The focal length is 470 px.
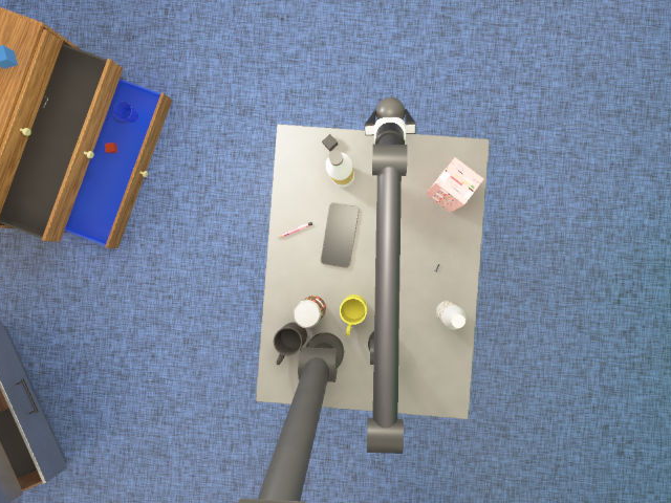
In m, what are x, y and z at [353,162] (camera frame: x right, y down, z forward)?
(0.048, -0.229, 1.222)

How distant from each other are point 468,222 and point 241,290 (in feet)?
4.024

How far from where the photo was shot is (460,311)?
3.491 ft

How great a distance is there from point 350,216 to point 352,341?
0.321 m

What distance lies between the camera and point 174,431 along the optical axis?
215.5 centimetres

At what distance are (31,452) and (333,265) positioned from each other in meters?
1.549

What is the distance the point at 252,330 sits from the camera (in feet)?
6.980

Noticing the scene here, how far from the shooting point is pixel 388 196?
0.832 m

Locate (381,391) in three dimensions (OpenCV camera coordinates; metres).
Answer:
(0.079, 0.239, 0.807)

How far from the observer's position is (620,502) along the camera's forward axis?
1989mm

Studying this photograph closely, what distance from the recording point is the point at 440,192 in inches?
41.70

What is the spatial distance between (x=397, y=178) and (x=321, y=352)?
0.441 metres

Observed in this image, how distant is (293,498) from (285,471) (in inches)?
1.77

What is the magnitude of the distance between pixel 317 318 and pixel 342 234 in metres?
0.235

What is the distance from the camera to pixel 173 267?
2159 millimetres

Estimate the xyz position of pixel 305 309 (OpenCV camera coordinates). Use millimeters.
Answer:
(-68, 135, 1108)

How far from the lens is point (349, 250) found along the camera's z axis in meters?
1.214

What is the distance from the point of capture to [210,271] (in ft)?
7.036
